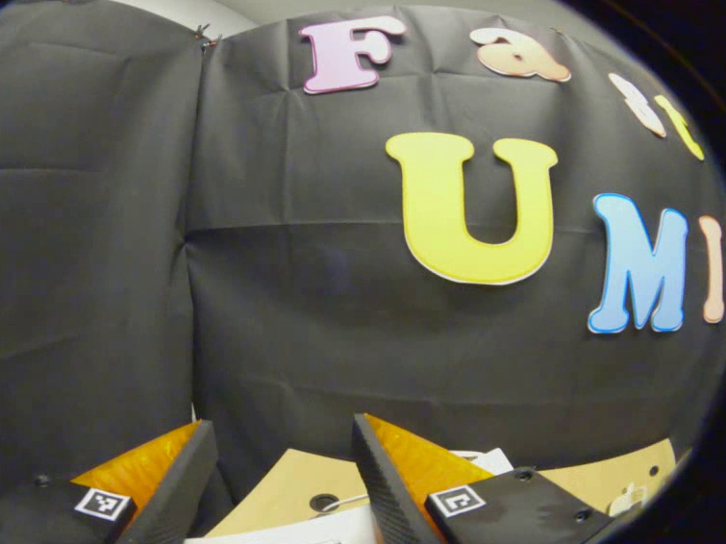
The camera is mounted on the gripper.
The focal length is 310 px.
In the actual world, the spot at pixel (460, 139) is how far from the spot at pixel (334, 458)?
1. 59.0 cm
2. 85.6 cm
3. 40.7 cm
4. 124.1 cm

2. 85.6 cm

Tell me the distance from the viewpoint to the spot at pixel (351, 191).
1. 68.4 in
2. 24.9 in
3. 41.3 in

2. 24.9 in

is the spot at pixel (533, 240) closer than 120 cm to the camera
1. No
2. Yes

2. Yes

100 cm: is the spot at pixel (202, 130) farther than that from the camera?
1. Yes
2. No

2. No

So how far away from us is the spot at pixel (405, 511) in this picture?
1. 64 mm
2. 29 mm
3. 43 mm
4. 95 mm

1. 64 mm

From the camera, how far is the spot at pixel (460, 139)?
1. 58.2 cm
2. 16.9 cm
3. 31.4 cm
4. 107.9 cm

1. 58.2 cm

